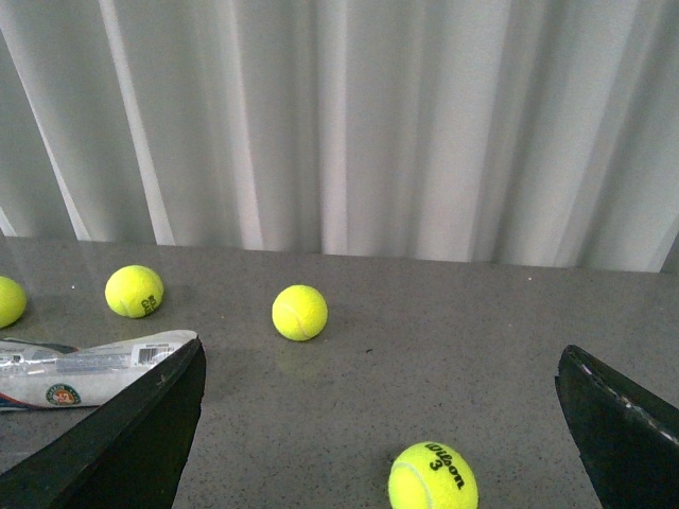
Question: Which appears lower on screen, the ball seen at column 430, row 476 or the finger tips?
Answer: The ball seen at column 430, row 476.

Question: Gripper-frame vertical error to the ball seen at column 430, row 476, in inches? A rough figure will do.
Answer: 9 inches down.

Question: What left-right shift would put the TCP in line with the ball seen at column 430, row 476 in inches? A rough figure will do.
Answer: 2 inches right.

